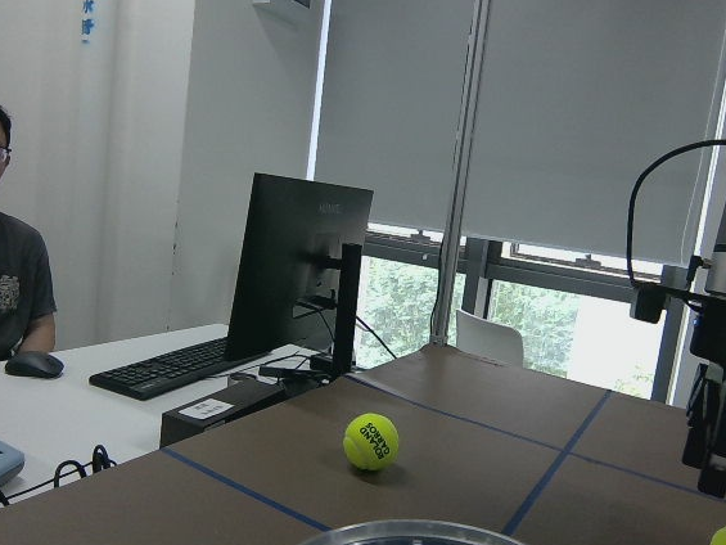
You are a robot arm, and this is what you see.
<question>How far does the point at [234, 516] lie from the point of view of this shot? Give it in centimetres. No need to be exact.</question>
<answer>approximately 61 centimeters</answer>
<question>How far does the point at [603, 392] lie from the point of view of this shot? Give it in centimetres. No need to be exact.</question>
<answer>approximately 118 centimeters</answer>
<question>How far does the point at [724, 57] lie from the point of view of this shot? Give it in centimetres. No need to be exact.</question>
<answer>approximately 216 centimeters</answer>
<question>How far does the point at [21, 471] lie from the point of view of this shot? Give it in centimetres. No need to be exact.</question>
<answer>approximately 83 centimeters</answer>
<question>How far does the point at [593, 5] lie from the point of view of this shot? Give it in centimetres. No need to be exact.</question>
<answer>approximately 236 centimeters</answer>
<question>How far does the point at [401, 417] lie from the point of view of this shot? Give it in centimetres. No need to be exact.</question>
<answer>approximately 93 centimeters</answer>
